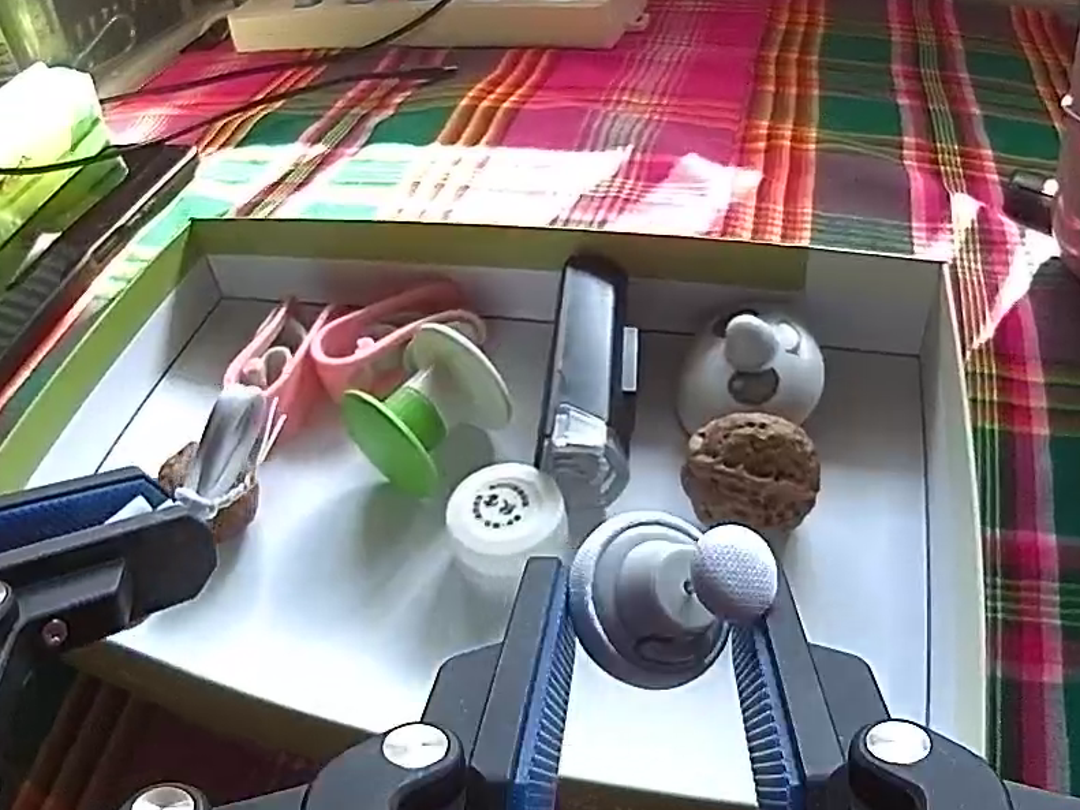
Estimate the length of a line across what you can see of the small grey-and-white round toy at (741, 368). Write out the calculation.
Real size: about 3.6 cm
Endpoints: (680, 374), (822, 362)
Size in pixels = sqrt((822 - 680)^2 + (374 - 362)^2) = 143 px
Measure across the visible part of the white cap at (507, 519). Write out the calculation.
Real size: about 2.7 cm
Endpoints: (452, 547), (561, 494)
Size in pixels = sqrt((561 - 452)^2 + (547 - 494)^2) = 121 px
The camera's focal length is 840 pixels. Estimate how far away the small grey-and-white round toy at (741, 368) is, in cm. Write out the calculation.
Depth = focal length * real size / size in pixels = 840 * 3.6 / 143 = 21.1 cm
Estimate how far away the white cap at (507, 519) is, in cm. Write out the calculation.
Depth = focal length * real size / size in pixels = 840 * 2.7 / 121 = 18.7 cm
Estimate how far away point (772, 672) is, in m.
0.092
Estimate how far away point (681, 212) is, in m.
0.294
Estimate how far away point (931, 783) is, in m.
0.072
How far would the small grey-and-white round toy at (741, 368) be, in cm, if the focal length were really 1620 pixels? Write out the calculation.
Depth = focal length * real size / size in pixels = 1620 * 3.6 / 143 = 40.8 cm
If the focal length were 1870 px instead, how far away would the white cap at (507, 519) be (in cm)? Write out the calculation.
Depth = focal length * real size / size in pixels = 1870 * 2.7 / 121 = 41.7 cm
